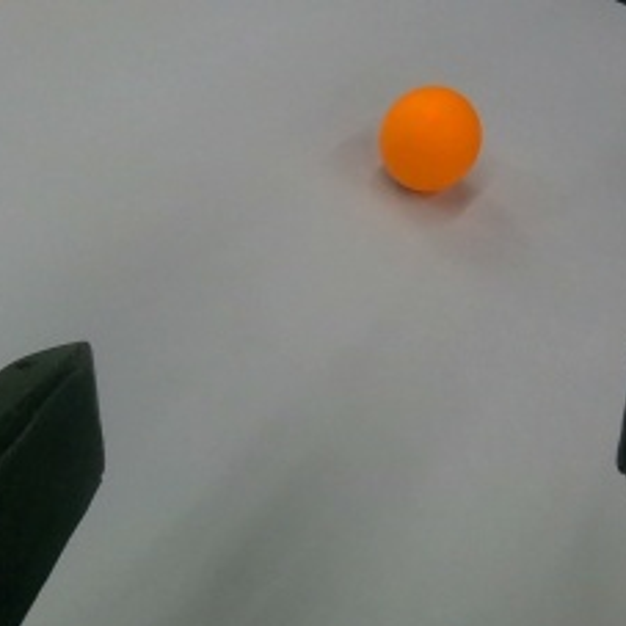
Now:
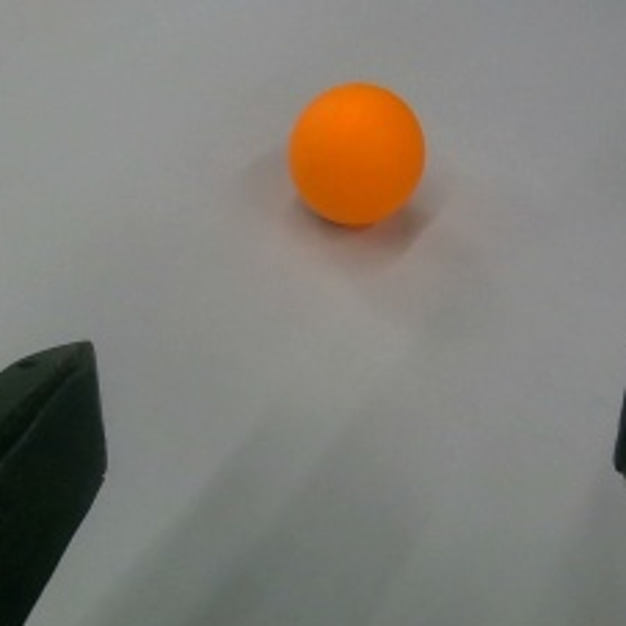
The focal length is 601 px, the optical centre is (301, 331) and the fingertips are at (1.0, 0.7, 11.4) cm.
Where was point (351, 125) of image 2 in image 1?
[428, 116]
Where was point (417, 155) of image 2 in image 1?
[476, 142]
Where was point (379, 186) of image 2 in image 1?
[445, 163]
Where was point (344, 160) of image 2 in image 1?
[424, 140]
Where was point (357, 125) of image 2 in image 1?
[432, 117]
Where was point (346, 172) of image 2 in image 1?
[424, 149]
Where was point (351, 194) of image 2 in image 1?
[426, 166]
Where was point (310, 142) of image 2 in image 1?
[396, 127]
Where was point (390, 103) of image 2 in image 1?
[458, 102]
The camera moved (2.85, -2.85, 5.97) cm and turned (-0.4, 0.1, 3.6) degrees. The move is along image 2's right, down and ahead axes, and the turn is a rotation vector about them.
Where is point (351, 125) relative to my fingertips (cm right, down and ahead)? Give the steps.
Same point in image 1: (428, 116)
Lens distortion: small
Corrected for the turn = (428, 116) rotated by (0.4, -0.1, -3.6) degrees = (413, 104)
Disparity in x = 413 − 351 = 62 px
Pixels from centre = 413 − 301 = 112 px
Depth = (focal length × move right − pixels from centre × move ahead) / disparity = (601 × 2.85 − 112 × 5.97) / 62 = (1712.85 − 668.64) / 62 = 1044.21 / 62 = 16.8 cm
Right of the camera = (x − centre x) × depth / focal length = (351 − 301) × 16.8 / 601 = 1.4 cm
Down from the camera = (y − centre y) × depth / focal length = (125 − 331) × 16.8 / 601 = -5.8 cm
Offset = (right, down, depth) − fingertips = (1.4, -5.8, 16.8) − (1.0, 0.7, 11.4) = (0.4, -6.5, 5.4) cm
Would closing now pinch that exact spot? no
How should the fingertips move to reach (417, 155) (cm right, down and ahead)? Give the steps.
Same point in image 1: (476, 142)
Lens distortion: small
Corrected for the turn = (476, 142) rotated by (0.4, -0.1, -3.6) degrees = (463, 127)
Disparity in x = 463 − 417 = 46 px
Pixels from centre = 463 − 301 = 162 px
Depth = (focal length × move right − pixels from centre × move ahead) / disparity = (601 × 2.85 − 162 × 5.97) / 46 = (1712.85 − 967.14) / 46 = 745.71 / 46 = 16.2 cm
Right of the camera = (x − centre x) × depth / focal length = (417 − 301) × 16.2 / 601 = 3.1 cm
Down from the camera = (y − centre y) × depth / focal length = (155 − 331) × 16.2 / 601 = -4.7 cm
Offset = (right, down, depth) − fingertips = (3.1, -4.7, 16.2) − (1.0, 0.7, 11.4) = (2.1, -5.4, 4.8) cm
Would closing now pinch that exact spot? no
